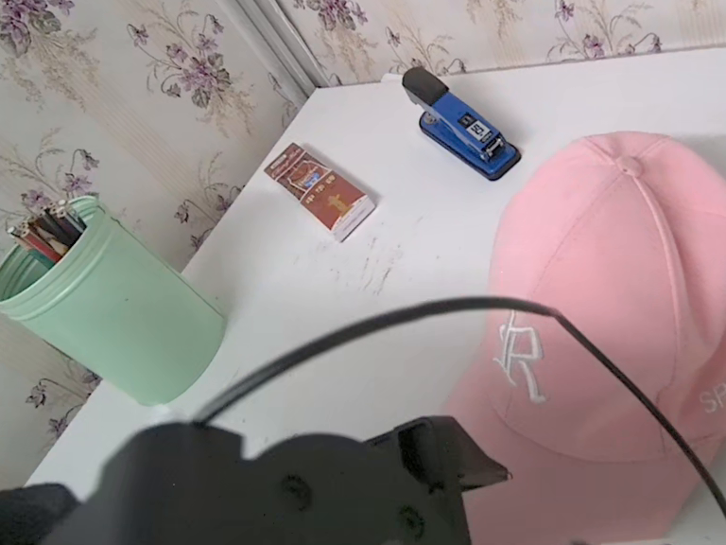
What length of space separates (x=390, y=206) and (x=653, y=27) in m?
0.296

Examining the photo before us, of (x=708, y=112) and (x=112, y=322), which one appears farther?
(x=112, y=322)

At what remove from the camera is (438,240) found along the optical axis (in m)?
0.549

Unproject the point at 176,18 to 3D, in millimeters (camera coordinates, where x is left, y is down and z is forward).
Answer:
(216, -284, 784)

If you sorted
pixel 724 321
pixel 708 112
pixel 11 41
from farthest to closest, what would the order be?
pixel 11 41
pixel 708 112
pixel 724 321

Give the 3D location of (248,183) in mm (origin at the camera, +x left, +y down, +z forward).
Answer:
(144, -113, 872)

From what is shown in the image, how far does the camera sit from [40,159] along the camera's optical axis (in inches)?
27.93

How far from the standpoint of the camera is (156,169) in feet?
2.593

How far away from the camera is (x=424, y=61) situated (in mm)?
756

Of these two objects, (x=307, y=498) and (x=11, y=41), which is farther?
(x=11, y=41)

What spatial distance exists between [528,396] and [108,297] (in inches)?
14.52

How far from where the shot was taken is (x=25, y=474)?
73.6cm

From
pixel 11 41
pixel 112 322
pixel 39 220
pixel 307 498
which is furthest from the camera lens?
pixel 11 41

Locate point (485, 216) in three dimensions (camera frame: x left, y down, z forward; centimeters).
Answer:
(-10.7, -4.6, 53.4)

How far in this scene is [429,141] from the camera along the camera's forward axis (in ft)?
2.111

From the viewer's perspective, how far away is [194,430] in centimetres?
12.0

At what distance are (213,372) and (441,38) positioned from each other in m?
0.413

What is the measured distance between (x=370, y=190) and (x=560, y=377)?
0.370m

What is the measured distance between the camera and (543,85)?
0.597 meters

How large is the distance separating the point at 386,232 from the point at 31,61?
0.400m

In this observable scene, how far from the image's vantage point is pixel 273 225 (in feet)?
2.326

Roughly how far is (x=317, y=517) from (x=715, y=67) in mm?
509
